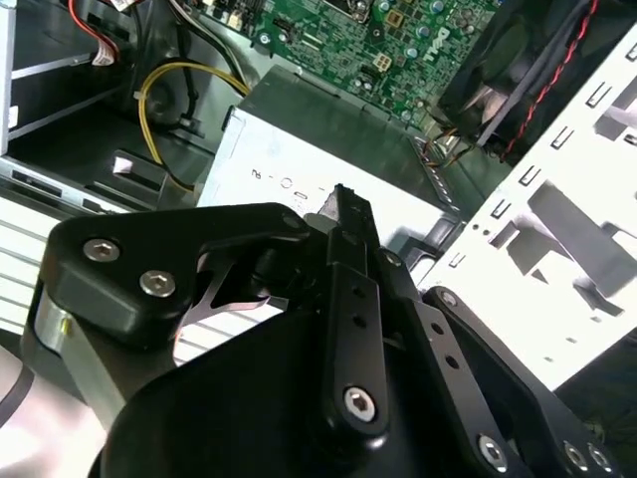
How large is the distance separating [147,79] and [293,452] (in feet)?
0.930

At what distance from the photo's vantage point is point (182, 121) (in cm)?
35.8

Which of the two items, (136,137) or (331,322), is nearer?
(331,322)

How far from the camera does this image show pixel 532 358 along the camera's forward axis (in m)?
0.507

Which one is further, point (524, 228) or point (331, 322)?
point (524, 228)

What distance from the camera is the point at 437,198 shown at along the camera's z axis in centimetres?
23.9

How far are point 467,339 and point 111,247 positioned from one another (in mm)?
92

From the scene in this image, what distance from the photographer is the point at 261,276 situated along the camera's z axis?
0.113m

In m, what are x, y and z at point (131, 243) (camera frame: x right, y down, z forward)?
(-0.039, 0.002, 0.082)

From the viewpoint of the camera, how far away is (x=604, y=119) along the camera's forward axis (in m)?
0.340

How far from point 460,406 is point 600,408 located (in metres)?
2.666

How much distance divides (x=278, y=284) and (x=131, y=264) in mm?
45

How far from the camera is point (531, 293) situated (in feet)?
1.477

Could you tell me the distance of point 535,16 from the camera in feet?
0.694

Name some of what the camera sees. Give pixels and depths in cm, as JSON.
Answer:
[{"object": "motherboard", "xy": [398, 34], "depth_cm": 30.5}, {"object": "power supply", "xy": [318, 119], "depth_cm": 25.4}]

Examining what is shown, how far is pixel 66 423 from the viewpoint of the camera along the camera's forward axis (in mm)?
419

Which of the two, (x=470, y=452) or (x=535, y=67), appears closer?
(x=470, y=452)

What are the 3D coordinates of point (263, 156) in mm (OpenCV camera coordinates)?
(-29, -43, 213)
